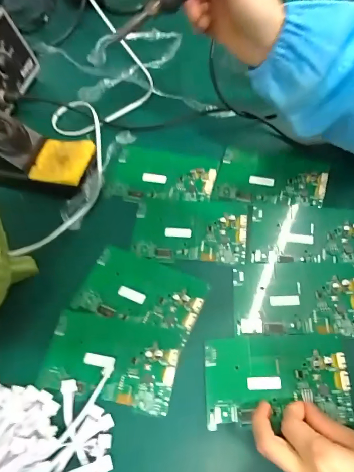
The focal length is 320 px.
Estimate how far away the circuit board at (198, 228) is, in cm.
37.4
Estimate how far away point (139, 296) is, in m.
0.341
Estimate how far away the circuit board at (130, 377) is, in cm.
31.8
